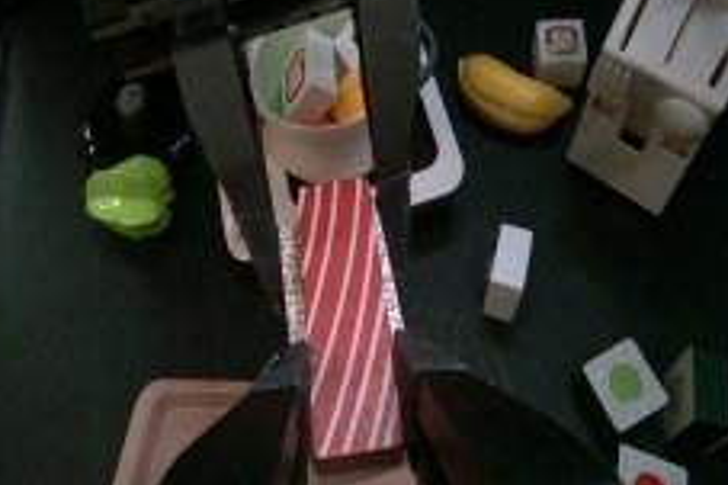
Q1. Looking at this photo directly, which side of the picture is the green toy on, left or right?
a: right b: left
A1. b

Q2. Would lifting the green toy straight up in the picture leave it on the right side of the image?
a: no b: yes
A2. a

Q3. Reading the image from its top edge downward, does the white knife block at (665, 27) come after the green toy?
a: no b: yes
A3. a

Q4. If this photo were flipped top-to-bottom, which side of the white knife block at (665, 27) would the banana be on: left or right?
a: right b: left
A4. b

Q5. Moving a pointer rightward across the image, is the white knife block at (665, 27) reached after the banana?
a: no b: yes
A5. b

